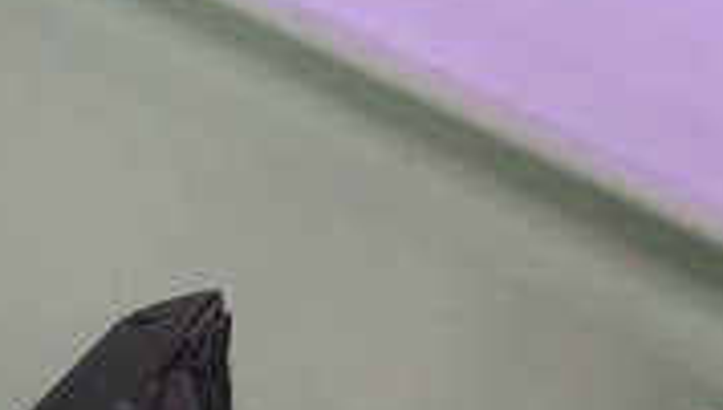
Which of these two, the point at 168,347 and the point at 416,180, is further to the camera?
the point at 416,180

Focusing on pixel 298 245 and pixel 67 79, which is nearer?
pixel 298 245

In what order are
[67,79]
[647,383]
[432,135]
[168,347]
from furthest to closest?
[67,79] > [432,135] > [647,383] > [168,347]

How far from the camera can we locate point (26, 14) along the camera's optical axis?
0.186m

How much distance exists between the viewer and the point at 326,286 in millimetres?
147

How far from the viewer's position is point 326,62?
0.154 m

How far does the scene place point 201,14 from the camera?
168 millimetres

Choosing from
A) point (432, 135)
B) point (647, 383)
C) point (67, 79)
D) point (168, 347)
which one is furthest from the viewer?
point (67, 79)

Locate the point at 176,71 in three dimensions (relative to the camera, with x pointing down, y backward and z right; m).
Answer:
(-0.024, -0.171, -0.034)

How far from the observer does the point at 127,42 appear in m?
0.176

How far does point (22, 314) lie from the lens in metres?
0.161

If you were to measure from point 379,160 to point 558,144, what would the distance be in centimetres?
3.2

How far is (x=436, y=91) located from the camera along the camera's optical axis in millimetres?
144

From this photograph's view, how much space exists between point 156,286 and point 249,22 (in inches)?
1.92

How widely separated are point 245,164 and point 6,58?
5.8cm

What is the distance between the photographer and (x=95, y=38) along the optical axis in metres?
0.179

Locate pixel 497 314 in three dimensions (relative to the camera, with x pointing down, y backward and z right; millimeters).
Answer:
(17, -137, 22)

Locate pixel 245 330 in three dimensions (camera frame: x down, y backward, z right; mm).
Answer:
(21, -148, -19)

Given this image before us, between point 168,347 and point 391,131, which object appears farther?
point 391,131

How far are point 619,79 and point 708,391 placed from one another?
2.20 inches

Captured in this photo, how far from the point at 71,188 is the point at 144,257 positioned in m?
0.021

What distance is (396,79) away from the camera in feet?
0.481

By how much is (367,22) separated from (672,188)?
64mm
